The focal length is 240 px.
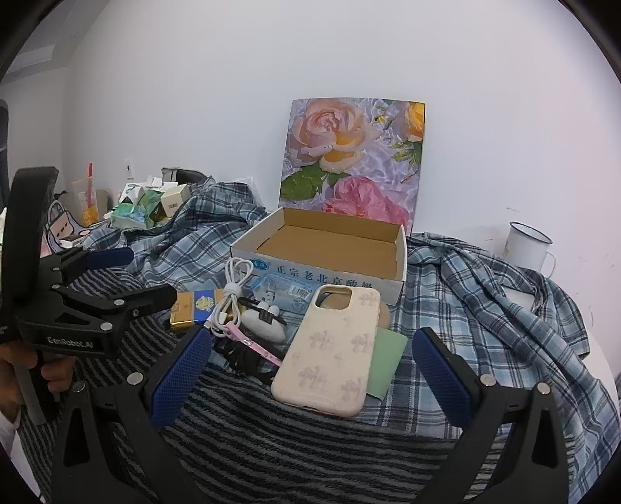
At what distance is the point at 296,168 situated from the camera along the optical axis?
1.634 feet

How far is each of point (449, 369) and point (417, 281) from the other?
0.915 ft

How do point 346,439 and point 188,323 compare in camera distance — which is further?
point 188,323

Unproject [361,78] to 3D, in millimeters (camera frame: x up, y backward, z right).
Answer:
(388, -398, 111)

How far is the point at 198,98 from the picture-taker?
552 mm

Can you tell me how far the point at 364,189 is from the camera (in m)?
0.448

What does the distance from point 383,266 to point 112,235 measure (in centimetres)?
53.1

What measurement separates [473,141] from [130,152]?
1238 mm

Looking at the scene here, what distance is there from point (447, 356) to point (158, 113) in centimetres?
100.5

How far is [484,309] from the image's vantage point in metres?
0.249

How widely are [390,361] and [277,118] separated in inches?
21.96

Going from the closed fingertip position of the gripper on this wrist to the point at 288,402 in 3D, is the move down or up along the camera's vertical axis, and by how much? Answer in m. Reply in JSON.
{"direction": "down", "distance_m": 0.069}

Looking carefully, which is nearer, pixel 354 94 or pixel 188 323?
pixel 188 323

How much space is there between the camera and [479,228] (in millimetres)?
438

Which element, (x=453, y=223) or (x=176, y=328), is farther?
(x=453, y=223)

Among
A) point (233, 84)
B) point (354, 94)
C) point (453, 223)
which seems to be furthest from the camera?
point (233, 84)

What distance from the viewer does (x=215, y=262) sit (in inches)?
14.72

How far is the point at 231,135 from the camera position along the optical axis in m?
0.571

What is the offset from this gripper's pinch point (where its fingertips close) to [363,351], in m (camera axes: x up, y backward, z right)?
(-0.040, -0.055, 0.043)

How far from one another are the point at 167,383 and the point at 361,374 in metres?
0.143

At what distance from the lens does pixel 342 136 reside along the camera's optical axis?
441 mm

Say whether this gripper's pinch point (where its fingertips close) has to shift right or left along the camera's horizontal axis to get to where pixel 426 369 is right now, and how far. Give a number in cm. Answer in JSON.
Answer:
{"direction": "right", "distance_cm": 5.0}

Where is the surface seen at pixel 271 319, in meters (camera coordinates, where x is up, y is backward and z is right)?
(-0.057, -0.219, -0.037)

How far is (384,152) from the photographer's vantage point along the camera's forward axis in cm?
41.6

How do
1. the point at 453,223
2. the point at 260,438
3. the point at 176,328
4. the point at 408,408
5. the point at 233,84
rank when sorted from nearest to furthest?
the point at 260,438, the point at 408,408, the point at 176,328, the point at 453,223, the point at 233,84

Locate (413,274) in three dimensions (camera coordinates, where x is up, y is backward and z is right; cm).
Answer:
(-2.5, -35.2, 16.3)

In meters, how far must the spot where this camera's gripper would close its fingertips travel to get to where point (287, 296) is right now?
0.139
